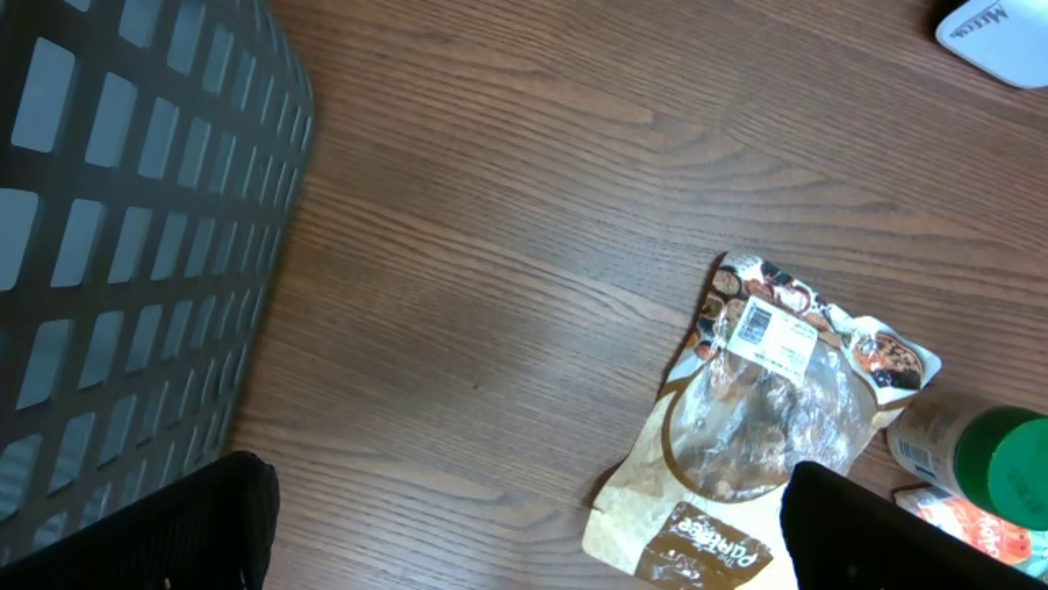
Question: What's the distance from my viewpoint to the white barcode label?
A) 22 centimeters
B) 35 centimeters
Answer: B)

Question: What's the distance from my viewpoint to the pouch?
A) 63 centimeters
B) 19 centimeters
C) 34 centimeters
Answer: C)

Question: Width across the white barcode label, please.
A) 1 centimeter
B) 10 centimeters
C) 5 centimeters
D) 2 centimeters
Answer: C)

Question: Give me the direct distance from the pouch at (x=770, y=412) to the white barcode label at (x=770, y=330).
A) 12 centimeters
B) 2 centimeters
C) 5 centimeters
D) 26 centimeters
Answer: C)

